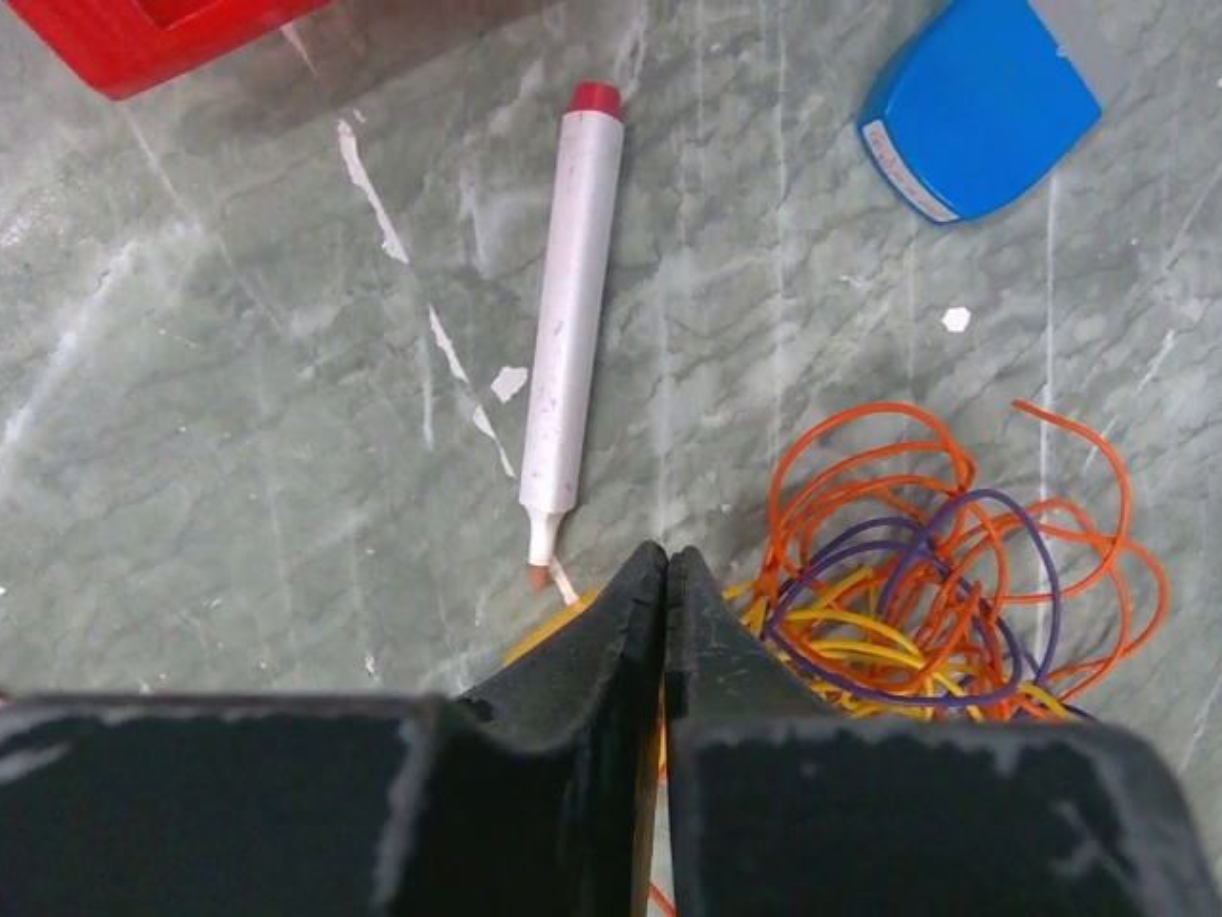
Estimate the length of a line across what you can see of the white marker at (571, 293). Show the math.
Real span ≈ 11.2 cm
Edge pixels: (535, 589), (598, 83)
Span in the image = √((598 − 535)² + (589 − 83)²) = 510 px
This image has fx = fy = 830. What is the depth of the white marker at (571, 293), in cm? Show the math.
Depth = focal length × real span / span in the image = 830 × 11.2 / 510 = 18.2 cm
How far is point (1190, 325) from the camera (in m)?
0.227
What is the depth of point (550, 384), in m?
0.181
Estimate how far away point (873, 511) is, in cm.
21.3
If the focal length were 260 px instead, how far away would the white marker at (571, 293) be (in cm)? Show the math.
Depth = focal length × real span / span in the image = 260 × 11.2 / 510 = 5.7 cm
